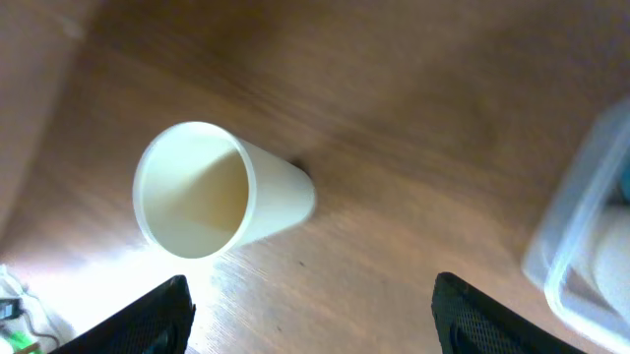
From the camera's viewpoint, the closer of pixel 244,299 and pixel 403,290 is pixel 403,290.
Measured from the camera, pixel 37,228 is 0.487 m away.
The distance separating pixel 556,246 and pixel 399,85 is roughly 0.213 m.
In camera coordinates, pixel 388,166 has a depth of 0.336 m.
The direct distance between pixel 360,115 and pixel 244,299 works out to 0.249 m.
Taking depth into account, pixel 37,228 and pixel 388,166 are 0.535 m apart.
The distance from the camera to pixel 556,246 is 0.284 m.
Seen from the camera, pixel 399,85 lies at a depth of 0.340 m.
